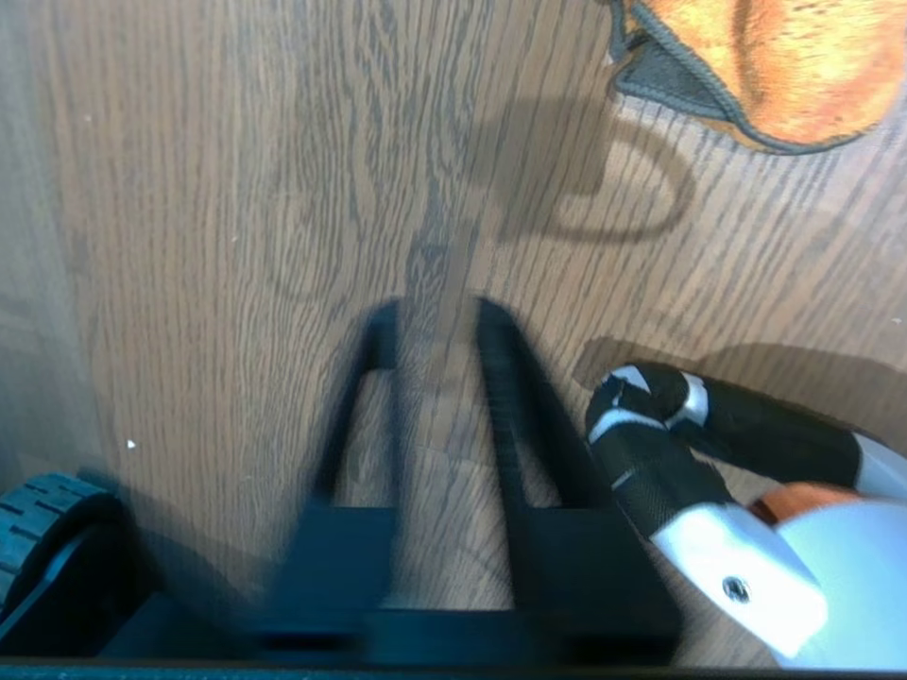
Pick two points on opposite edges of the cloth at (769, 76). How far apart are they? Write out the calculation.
Physical size: about 9.8 cm
Edges: (614, 76), (903, 76)
Size in the image = 903 - 614 = 289 px
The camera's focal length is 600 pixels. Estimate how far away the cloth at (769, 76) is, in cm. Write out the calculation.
Depth = focal length * physical size / size in the image = 600 * 9.8 / 289 = 20.3 cm
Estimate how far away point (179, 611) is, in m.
0.488
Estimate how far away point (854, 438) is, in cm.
28.2
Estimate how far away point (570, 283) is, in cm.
30.6
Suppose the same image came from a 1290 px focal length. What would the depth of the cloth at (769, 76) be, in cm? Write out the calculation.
Depth = focal length * physical size / size in the image = 1290 * 9.8 / 289 = 43.7 cm
